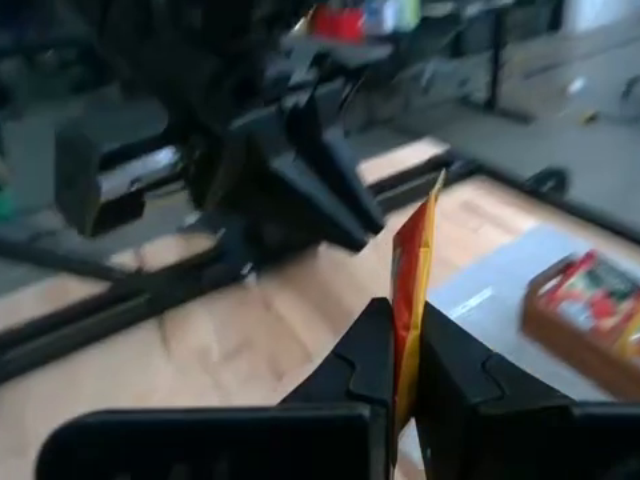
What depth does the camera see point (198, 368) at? It's about 47.0 cm away.
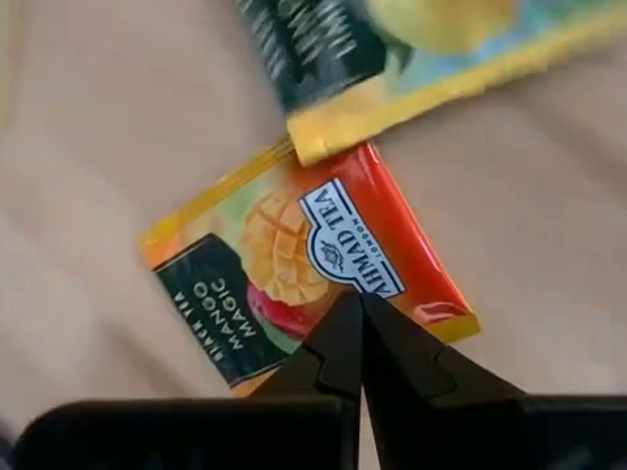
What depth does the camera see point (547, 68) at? It's about 7.7 cm away.
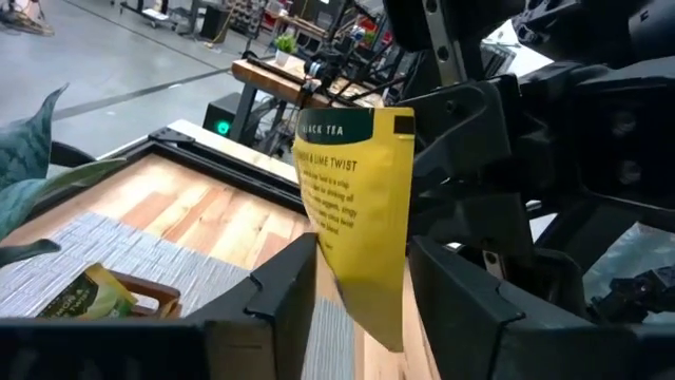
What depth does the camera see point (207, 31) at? It's about 510.6 cm away.
